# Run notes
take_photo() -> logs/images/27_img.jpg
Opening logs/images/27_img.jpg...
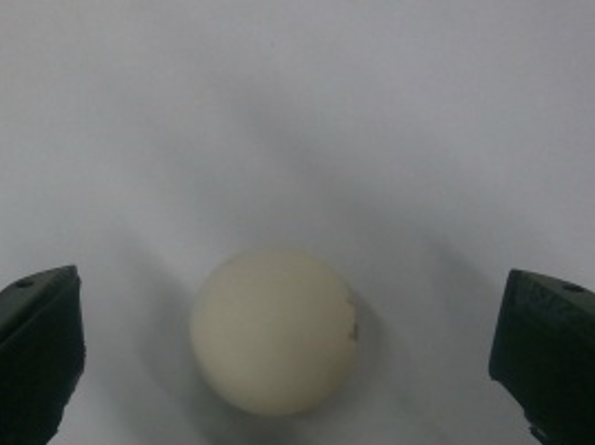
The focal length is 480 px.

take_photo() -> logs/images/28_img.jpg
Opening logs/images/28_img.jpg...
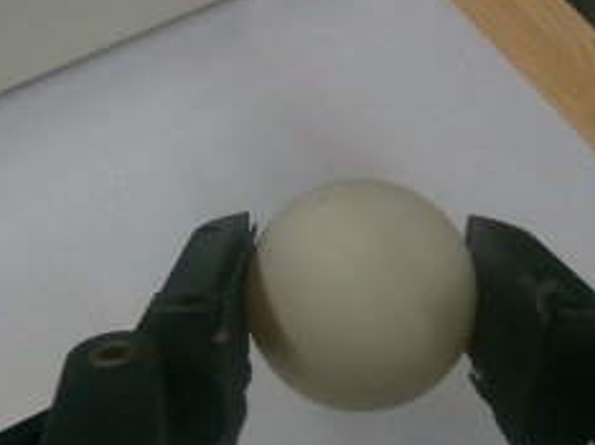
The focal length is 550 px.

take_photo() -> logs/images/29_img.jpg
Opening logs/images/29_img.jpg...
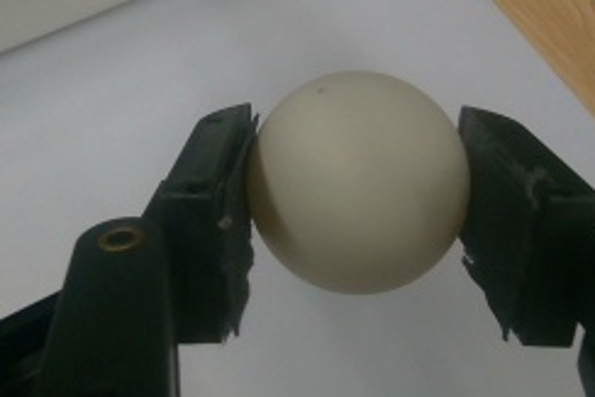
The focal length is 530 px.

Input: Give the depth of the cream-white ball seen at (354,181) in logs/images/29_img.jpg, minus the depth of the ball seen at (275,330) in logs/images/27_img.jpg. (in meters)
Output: -0.023 m
